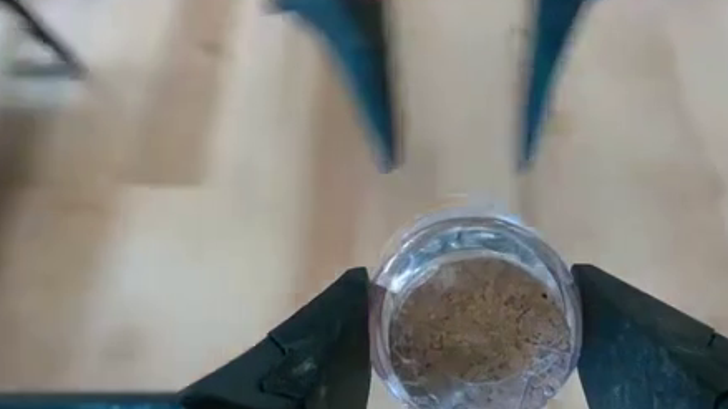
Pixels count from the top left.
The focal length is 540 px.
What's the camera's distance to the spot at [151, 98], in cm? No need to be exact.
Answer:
33
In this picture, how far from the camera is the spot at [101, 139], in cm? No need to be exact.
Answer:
32
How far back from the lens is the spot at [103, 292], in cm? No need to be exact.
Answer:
28
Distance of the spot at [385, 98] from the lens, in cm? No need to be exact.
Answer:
21
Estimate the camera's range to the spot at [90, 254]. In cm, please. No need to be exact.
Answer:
29
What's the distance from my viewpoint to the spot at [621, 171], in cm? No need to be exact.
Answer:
26
